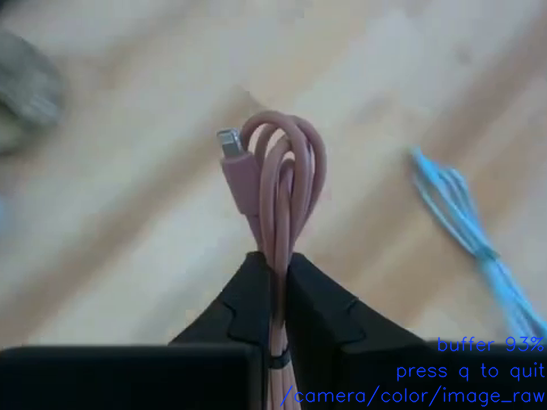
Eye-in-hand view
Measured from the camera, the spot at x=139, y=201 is twenty-six centimetres away.
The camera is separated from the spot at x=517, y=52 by thirty-two centimetres.
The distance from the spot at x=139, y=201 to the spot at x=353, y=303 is twenty-one centimetres.
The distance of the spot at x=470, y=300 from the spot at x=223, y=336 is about twenty-five centimetres.
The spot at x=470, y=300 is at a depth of twenty-six centimetres.
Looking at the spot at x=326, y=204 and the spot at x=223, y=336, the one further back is the spot at x=326, y=204.
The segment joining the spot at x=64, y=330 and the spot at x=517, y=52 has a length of forty centimetres.
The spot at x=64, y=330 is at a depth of twenty-three centimetres.
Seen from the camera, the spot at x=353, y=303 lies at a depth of seven centimetres.
